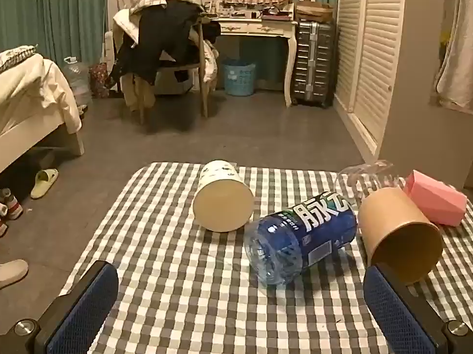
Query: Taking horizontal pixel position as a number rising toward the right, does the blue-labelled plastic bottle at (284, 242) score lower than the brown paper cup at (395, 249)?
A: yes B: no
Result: A
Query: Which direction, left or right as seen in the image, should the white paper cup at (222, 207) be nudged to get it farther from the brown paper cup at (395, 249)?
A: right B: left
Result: B
